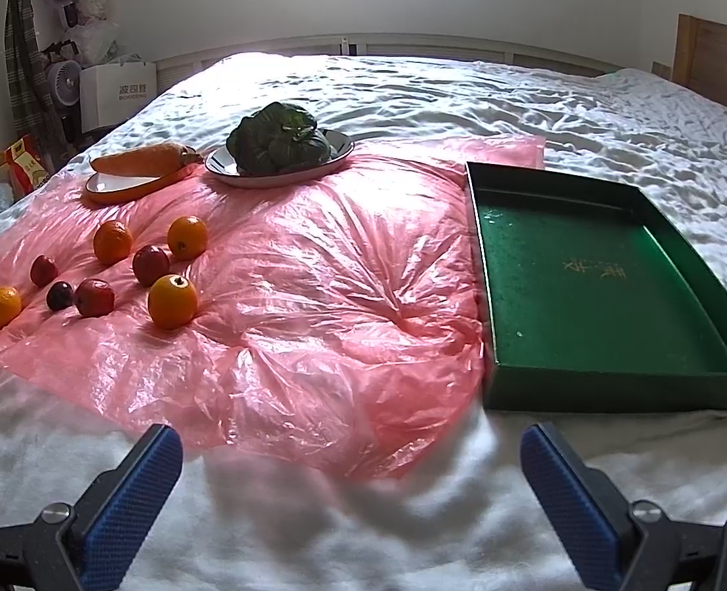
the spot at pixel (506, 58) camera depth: 1737 millimeters.
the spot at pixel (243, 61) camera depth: 1184 millimeters.
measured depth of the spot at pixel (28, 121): 1272 millimeters.
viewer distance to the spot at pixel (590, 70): 1682 millimeters.
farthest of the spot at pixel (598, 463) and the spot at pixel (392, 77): The spot at pixel (392, 77).
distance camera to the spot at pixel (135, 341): 237 millimeters.
